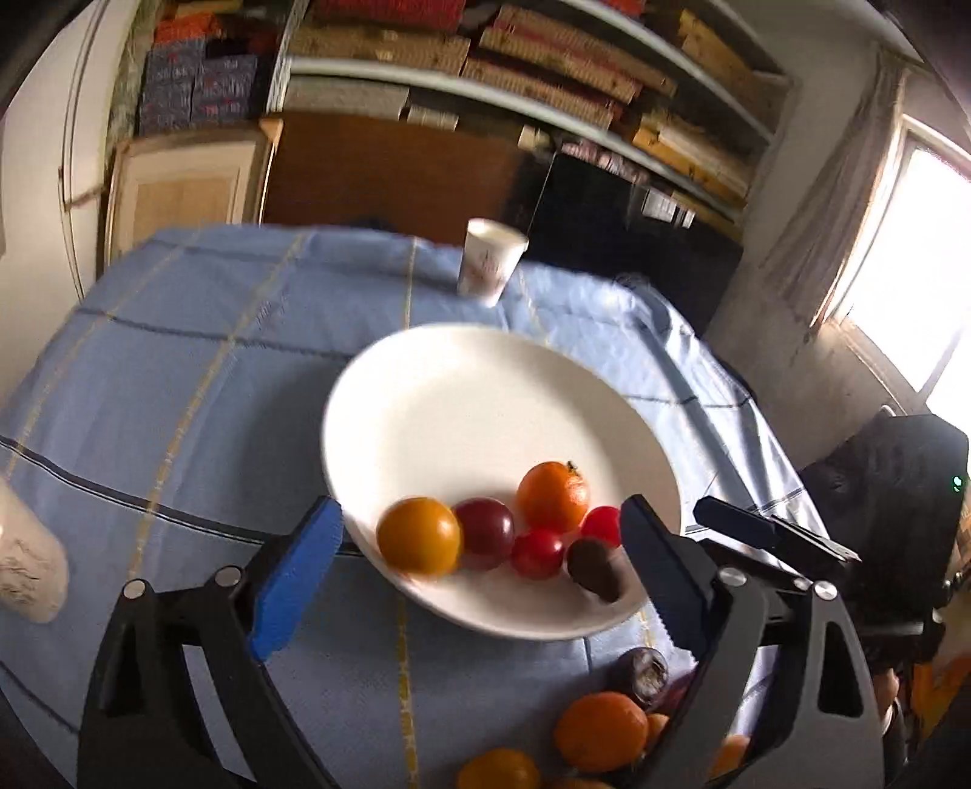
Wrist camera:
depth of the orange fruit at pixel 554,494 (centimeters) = 20.5
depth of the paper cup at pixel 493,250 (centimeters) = 38.3
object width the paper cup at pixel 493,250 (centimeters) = 6.0
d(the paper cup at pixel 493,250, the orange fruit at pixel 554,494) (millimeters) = 281
